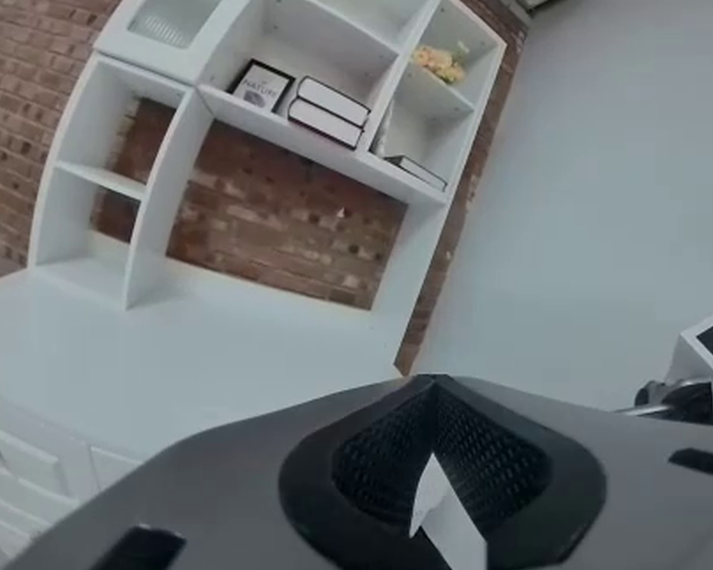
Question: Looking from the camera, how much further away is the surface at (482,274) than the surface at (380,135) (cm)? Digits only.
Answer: 31.4

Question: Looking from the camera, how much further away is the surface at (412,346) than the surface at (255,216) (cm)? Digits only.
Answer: 32.0

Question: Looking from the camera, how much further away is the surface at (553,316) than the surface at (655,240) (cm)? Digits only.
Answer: 25.1

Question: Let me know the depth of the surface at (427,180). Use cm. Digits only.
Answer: 65.6

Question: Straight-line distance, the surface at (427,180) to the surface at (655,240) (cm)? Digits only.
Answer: 62.9

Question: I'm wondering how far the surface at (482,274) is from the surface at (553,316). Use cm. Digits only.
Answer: 32.5

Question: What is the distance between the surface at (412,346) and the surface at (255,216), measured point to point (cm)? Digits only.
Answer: 81.1

